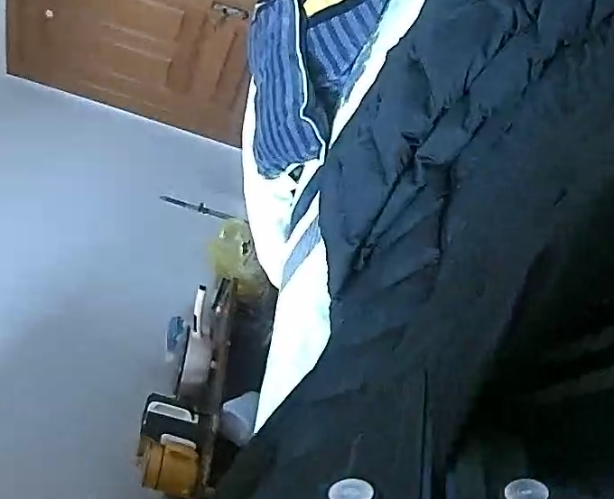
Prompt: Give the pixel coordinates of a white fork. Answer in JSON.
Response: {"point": null}

Prompt: Where in the image can you see the wooden door? Answer in JSON.
Response: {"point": [121, 26]}

Prompt: What's the range from the camera to the spot at (x=67, y=205), in feet? Answer in JSON.
Response: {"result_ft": 8.5}

Prompt: how far the spot at (x=221, y=93) from the spot at (x=16, y=198)
Give it in feet. Answer in JSON.
Response: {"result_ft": 3.9}

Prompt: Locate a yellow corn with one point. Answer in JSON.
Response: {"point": null}

